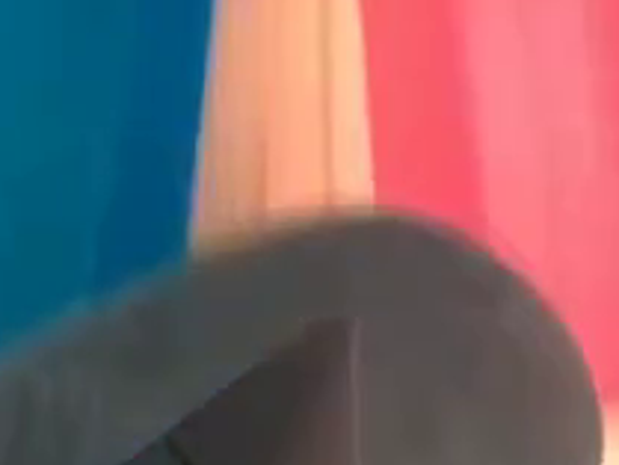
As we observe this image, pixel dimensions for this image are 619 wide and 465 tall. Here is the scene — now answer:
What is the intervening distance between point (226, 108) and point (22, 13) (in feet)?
0.225

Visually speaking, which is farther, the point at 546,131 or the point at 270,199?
the point at 546,131

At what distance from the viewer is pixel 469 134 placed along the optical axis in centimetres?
28.1

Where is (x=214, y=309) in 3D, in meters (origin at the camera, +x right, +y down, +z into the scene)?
(-0.020, 0.017, 0.221)

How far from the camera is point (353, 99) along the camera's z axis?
34.8 centimetres

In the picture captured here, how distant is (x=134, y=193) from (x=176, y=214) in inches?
1.45

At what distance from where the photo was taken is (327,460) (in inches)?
3.29

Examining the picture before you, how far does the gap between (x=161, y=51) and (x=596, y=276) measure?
0.198 m

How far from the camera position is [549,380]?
10.15 inches

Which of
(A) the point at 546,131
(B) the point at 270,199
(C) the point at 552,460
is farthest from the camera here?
(A) the point at 546,131

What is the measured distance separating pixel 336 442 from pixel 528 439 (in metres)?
0.179

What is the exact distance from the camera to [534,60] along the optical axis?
395 millimetres

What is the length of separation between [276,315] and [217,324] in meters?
0.015

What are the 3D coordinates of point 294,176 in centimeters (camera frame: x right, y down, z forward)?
(-0.4, -1.9, 32.9)

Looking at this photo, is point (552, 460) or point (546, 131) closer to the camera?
point (552, 460)

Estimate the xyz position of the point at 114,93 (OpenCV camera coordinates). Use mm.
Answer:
(-59, -43, 305)

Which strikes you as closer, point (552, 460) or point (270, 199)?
point (552, 460)

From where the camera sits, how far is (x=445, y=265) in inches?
9.79

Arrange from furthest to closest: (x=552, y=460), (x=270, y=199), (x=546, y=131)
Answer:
(x=546, y=131) → (x=270, y=199) → (x=552, y=460)

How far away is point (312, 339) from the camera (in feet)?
0.312

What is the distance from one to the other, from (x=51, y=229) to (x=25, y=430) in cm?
10.0

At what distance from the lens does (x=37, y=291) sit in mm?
281

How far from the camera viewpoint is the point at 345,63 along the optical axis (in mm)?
351
